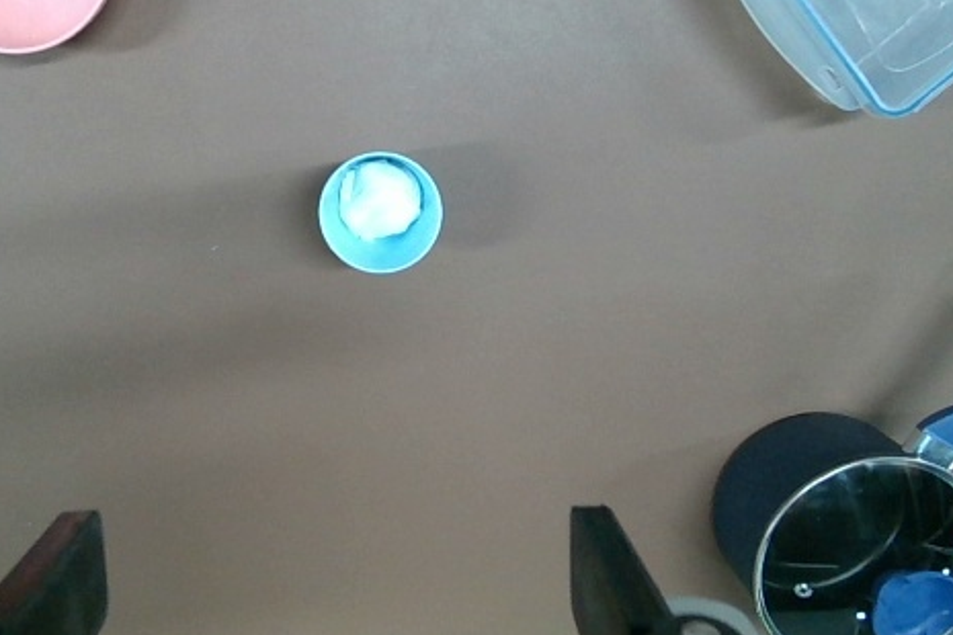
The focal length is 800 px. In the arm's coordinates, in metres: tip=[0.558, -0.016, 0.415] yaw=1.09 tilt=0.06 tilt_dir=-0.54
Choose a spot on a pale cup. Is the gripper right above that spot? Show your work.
Pale cup: at (382, 214)
Spot straight below the gripper: (373, 214)
Gap right in the image: about 0.006 m
Gap up in the image: about 0.001 m
Image right, in the arm's axes = (cos(yaw), sin(yaw)) = (cos(1.09), sin(1.09)) = (0.462, 0.887)
Image up, in the arm's axes = (-sin(yaw), cos(yaw)) = (-0.887, 0.462)
Move = gap right * image right + gap up * image up = 0.006 * (0.462, 0.887) + 0.001 * (-0.887, 0.462) = (0.002, 0.006) m
Goal = tip + move = (0.558, -0.016) + (0.002, 0.006) = (0.560, -0.010) m
Distance to move = sqrt(0.002^2 + 0.006^2) = 0.006 m
Lined up (within 0.02 m)? 0.006 < 0.02, so yes
